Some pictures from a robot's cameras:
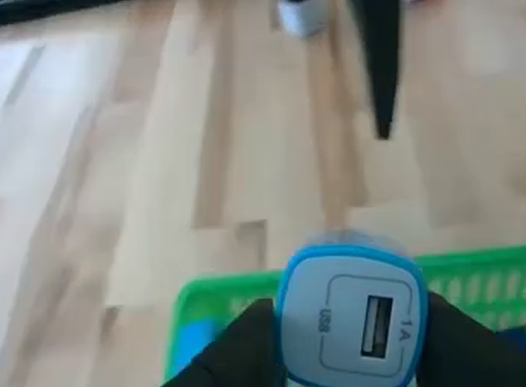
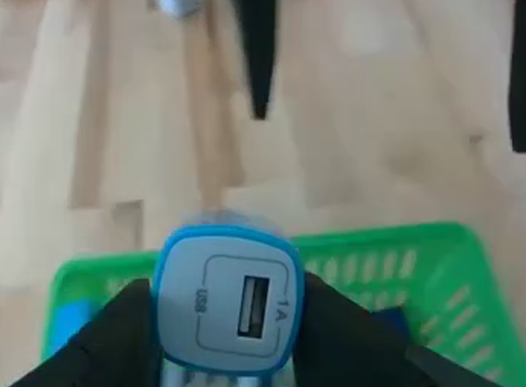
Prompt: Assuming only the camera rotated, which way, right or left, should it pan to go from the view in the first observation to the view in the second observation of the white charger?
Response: right

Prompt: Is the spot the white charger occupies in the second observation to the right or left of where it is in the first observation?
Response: left

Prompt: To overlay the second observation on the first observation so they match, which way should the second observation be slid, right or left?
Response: right

